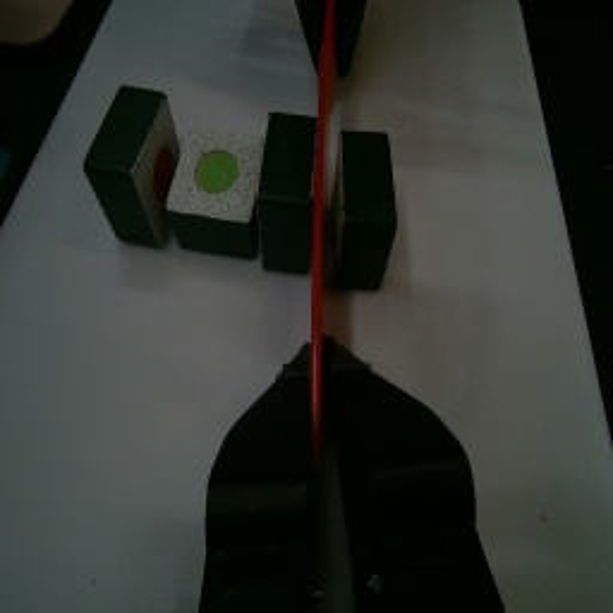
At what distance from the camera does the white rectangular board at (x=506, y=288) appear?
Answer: About 16.9 centimeters.
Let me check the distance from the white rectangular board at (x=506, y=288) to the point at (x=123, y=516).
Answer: About 17.3 centimeters.
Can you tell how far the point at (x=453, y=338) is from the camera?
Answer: About 16.0 centimeters.
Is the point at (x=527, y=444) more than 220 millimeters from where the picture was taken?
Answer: No.
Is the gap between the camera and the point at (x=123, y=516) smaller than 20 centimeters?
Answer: Yes.
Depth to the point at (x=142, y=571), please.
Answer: About 12.9 centimeters.
